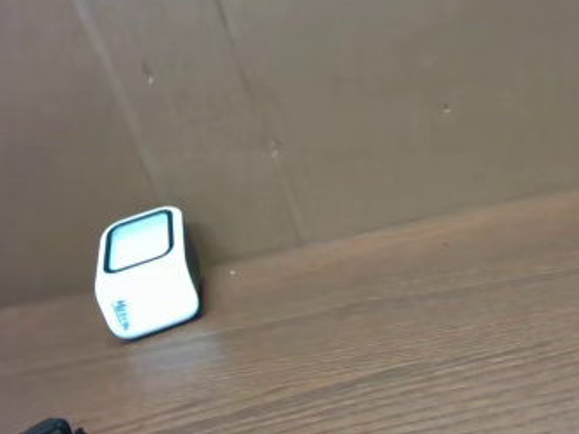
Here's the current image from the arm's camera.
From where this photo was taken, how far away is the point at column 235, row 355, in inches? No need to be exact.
About 19 in.
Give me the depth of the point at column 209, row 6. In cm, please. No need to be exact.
58 cm or so.
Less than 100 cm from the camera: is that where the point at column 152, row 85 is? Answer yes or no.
yes
